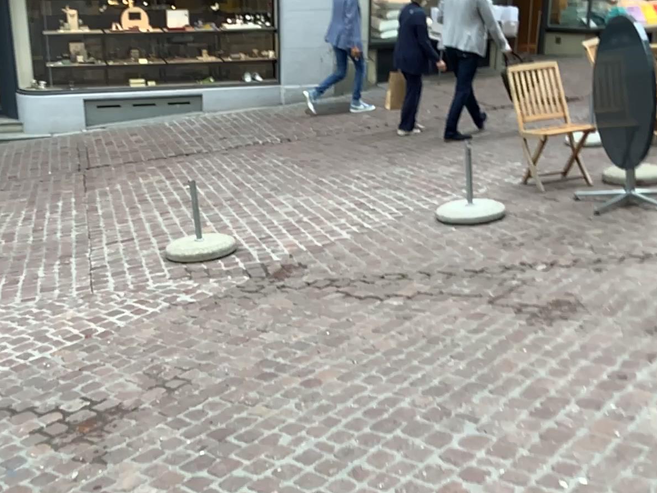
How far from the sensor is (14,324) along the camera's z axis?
4.60 m

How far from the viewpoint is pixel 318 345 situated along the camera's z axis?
12.8 ft

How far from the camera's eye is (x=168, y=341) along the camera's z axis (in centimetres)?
415

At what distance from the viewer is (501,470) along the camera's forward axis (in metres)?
2.74

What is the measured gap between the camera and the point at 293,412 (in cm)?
327

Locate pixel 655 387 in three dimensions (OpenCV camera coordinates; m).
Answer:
(1.18, 0.51, 3.21)

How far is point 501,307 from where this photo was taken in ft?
13.6

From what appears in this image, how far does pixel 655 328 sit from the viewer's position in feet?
12.3

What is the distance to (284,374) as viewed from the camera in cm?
363

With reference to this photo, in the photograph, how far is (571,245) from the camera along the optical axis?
16.4 feet

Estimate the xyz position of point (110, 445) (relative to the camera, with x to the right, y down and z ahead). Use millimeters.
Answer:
(-791, 720, 3159)

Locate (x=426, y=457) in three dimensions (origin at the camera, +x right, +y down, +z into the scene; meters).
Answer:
(0.32, 0.68, 2.86)
